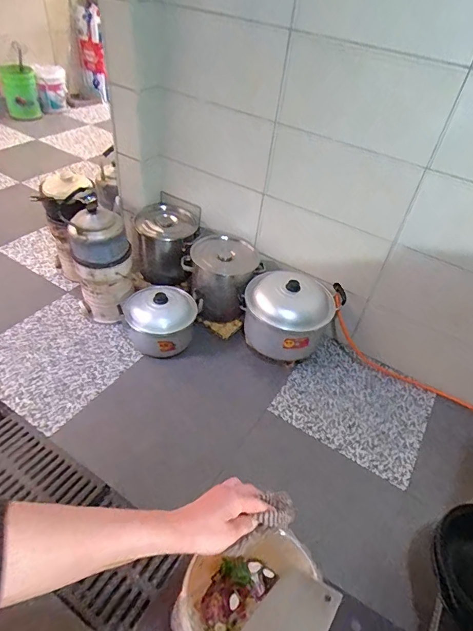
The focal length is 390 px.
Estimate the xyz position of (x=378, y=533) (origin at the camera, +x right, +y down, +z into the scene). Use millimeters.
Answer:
(473, 726, 1314)

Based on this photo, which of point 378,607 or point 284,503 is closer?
point 284,503

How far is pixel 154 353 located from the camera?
173.8 cm

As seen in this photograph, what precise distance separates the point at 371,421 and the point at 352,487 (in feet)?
1.02

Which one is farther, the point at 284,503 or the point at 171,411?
the point at 171,411

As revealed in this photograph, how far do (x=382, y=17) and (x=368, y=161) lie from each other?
0.53 metres

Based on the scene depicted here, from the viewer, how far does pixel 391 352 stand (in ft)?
6.06

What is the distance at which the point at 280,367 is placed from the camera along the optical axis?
1.77m

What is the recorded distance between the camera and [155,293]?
1667 millimetres

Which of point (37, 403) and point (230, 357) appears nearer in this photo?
point (37, 403)

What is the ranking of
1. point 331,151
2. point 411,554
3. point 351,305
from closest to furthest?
point 411,554
point 331,151
point 351,305

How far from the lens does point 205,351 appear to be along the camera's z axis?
5.934 ft

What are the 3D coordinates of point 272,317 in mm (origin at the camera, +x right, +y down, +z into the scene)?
(151, 10, 1643)

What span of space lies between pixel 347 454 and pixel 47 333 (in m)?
1.39

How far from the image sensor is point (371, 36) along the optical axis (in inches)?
61.66

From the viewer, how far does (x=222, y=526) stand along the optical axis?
0.44m

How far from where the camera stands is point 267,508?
0.48 metres

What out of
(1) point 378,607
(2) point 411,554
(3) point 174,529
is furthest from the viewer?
(2) point 411,554

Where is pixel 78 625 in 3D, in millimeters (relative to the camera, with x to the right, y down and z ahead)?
(-434, 850, 1079)

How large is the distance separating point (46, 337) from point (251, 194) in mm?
1195

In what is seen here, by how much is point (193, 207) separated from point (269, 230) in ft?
1.34

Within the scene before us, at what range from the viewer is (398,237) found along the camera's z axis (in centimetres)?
158.7

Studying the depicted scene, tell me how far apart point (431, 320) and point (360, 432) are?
0.58 m
